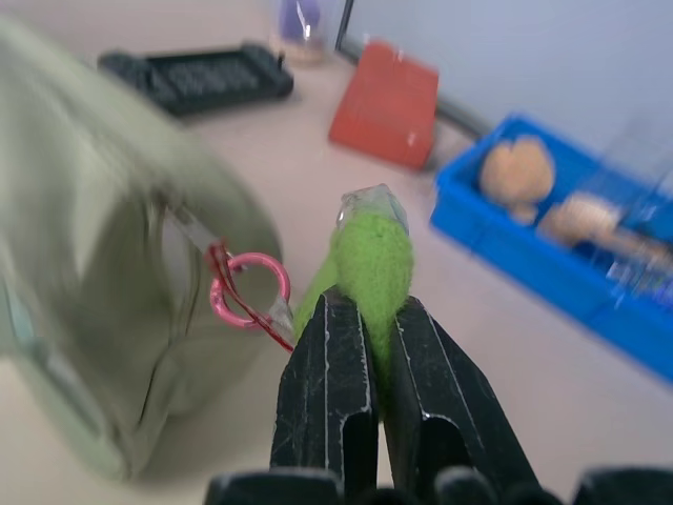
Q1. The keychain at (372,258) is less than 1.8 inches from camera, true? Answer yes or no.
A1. no

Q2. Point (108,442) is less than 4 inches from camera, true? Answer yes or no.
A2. no

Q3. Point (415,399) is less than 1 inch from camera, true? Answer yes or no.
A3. no

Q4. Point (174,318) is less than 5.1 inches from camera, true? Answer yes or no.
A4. no

